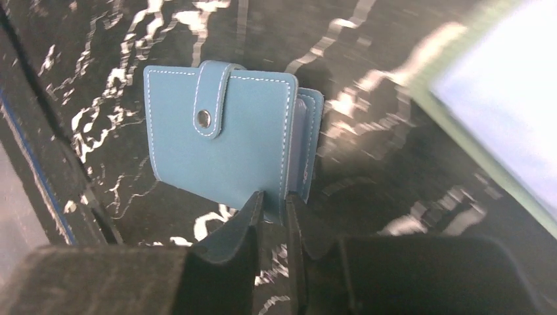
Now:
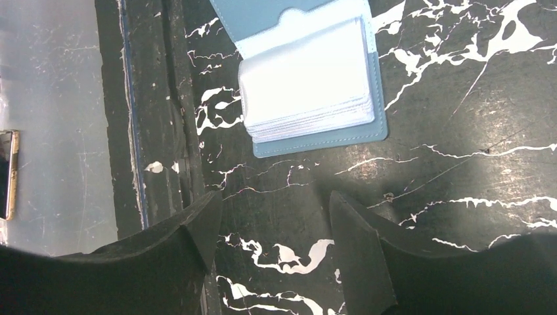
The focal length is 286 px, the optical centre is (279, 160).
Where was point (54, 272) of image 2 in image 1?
on the gripper
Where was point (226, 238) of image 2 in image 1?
hidden
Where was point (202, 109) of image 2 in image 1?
[77, 137]
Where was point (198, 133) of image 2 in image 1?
[83, 161]
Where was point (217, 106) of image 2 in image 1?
[85, 129]
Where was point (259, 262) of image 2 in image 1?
hidden
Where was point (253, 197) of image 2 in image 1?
[140, 202]
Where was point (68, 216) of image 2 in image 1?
hidden
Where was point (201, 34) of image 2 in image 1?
[49, 67]
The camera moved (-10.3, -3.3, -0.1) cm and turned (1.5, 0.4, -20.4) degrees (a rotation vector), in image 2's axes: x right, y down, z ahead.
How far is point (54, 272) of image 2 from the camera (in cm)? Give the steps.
In image 1: it moves with the camera, so can't triangulate
Depth by eye ~ 4.3 cm
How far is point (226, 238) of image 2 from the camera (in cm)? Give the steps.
In image 1: hidden, so can't triangulate
Depth by eye ~ 25.3 cm
